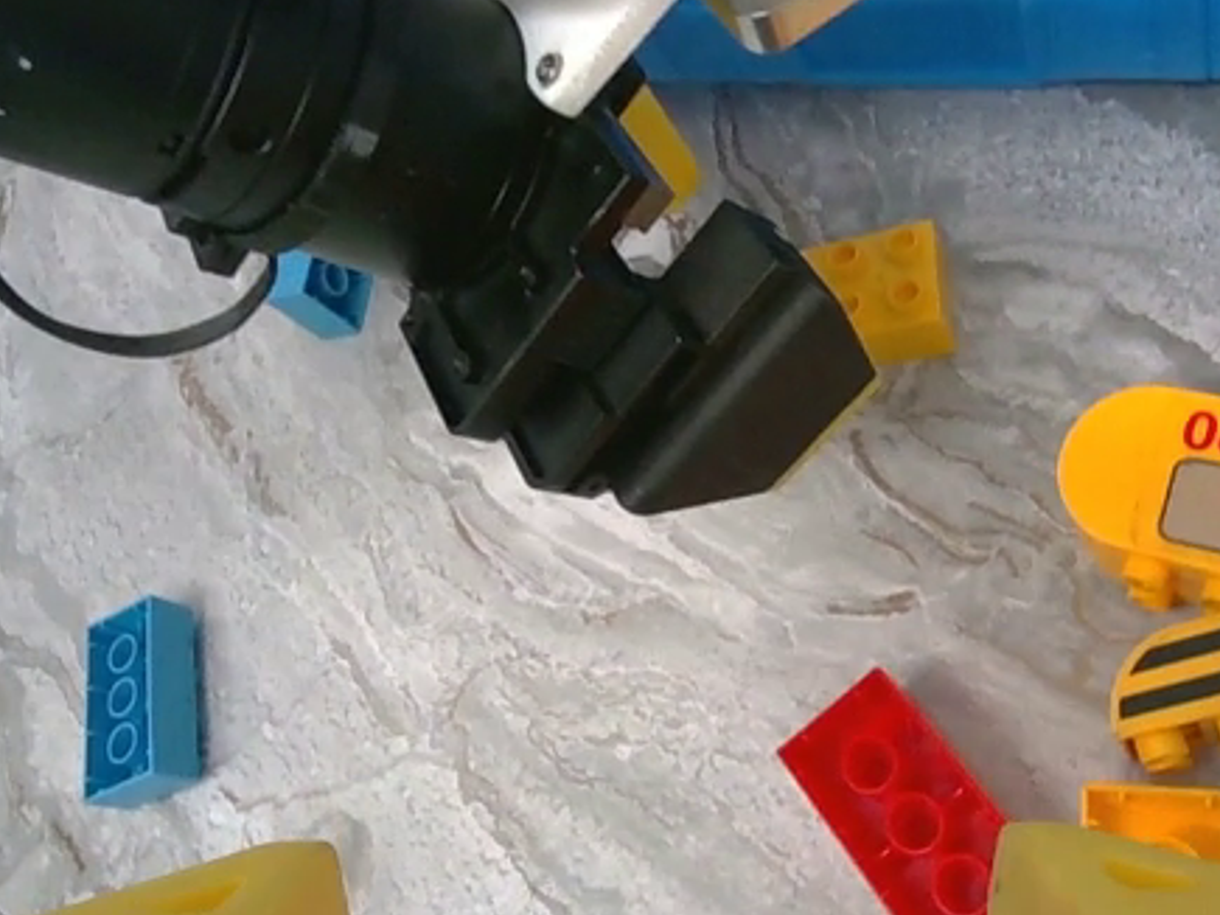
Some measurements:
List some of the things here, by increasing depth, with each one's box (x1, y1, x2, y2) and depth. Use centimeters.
yellow toy brick: [620, 87, 701, 211], 27.8 cm
blue toy brick: [84, 598, 202, 808], 36.6 cm

